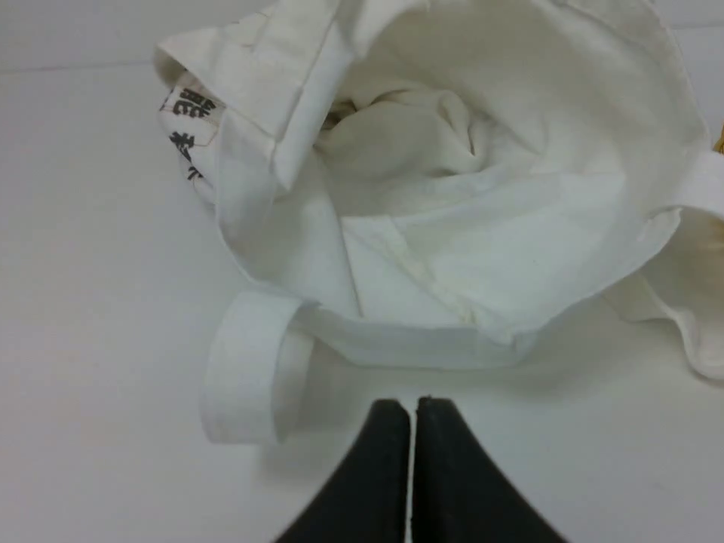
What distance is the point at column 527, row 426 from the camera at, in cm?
approximately 27.5 cm
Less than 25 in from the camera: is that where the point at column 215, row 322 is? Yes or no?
yes
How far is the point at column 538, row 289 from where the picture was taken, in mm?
approximately 322 mm
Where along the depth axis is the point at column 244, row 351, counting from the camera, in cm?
approximately 22.6 cm
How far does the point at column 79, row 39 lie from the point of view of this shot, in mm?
approximately 555 mm
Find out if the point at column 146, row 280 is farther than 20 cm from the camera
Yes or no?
yes
